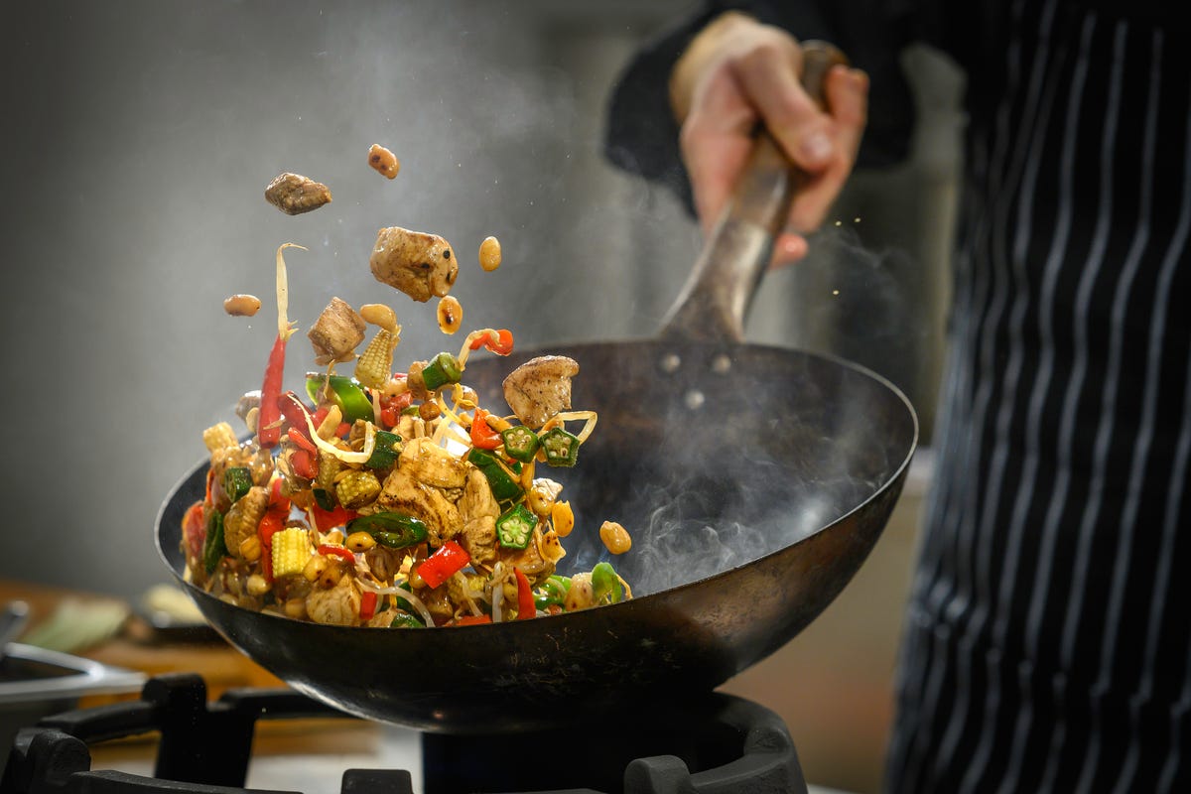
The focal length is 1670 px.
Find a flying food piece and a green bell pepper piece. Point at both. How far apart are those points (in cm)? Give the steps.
Flying food piece: pixel (413, 263), depth ≈ 65.6 cm
Green bell pepper piece: pixel (389, 529), depth ≈ 66.2 cm
Offset across the image ≈ 10.5 cm
Depth offset = 66.2 - 65.6 = 0.6 cm
Straight-line distance = sqrt(offset across the image^2 + depth offset^2) = sqrt(10.5^2 + 0.6^2) = 10.5 cm
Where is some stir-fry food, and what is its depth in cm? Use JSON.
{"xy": [393, 479], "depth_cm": 66.0}
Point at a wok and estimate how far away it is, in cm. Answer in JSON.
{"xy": [686, 497], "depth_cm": 77.9}
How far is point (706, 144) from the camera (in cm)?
101.5
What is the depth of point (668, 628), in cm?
63.0
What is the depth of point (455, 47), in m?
0.698
